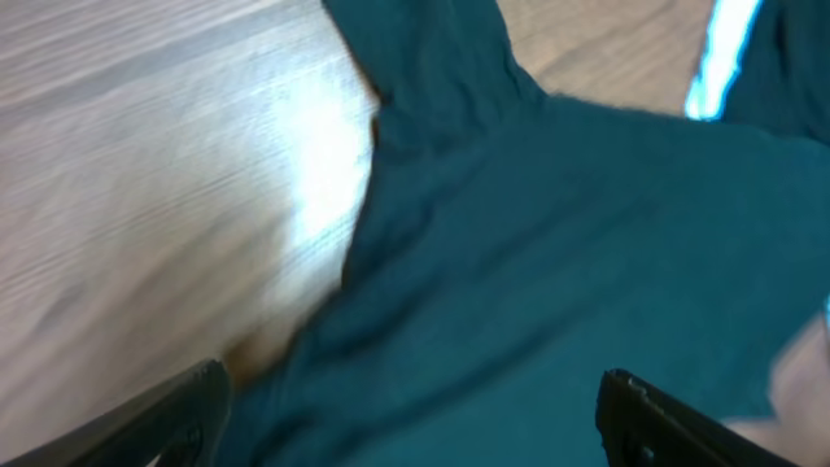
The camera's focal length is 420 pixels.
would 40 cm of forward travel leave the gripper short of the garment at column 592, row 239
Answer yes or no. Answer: no
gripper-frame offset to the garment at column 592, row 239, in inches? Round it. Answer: 5 in right, then 3 in down, then 8 in forward
